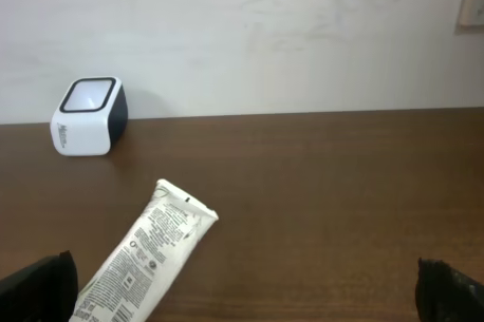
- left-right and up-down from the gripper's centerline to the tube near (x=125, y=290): Left 8 cm, down 13 cm.
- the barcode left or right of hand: Left.
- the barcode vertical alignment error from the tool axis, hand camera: Down 14 cm.
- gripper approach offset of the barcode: 10 cm.
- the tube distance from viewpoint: 26 cm.
